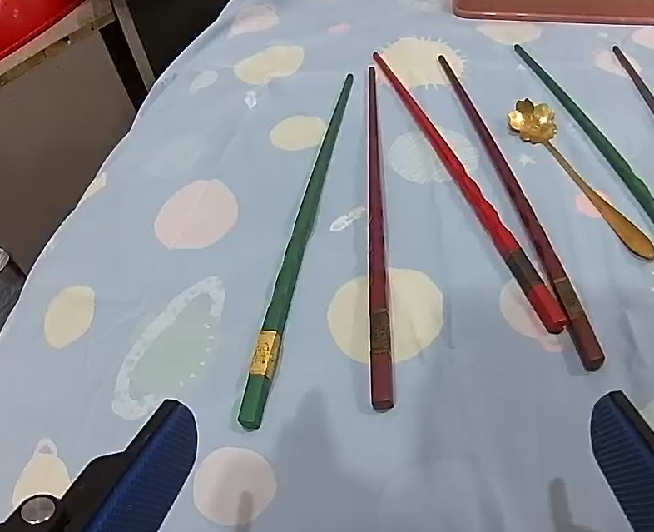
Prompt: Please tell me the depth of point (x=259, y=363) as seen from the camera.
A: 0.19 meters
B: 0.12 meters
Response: A: 0.19 meters

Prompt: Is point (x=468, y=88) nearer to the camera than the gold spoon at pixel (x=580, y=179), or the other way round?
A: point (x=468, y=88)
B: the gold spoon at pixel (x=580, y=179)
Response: B: the gold spoon at pixel (x=580, y=179)

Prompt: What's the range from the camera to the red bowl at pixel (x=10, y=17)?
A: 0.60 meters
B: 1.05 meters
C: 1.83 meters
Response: A: 0.60 meters

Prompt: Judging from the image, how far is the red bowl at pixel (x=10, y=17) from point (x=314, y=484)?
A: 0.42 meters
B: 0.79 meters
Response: B: 0.79 meters

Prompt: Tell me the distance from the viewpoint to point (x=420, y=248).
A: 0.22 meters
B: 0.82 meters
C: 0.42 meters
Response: A: 0.22 meters

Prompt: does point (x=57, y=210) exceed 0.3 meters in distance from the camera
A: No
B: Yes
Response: B: Yes

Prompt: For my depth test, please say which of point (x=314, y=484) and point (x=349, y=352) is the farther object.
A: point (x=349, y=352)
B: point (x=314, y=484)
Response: A: point (x=349, y=352)

